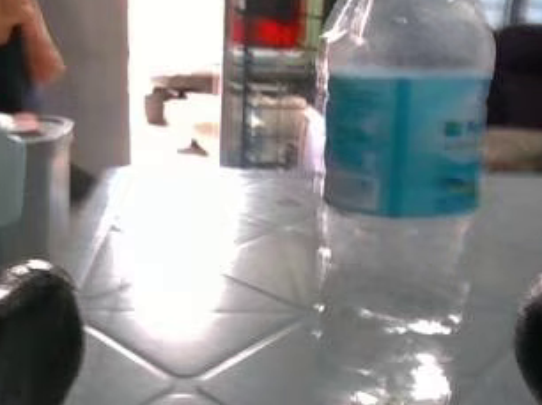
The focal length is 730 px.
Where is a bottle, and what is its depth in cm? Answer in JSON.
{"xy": [408, 59], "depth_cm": 27.1}
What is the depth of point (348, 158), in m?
0.29
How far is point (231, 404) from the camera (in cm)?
33.2
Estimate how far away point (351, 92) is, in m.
0.28
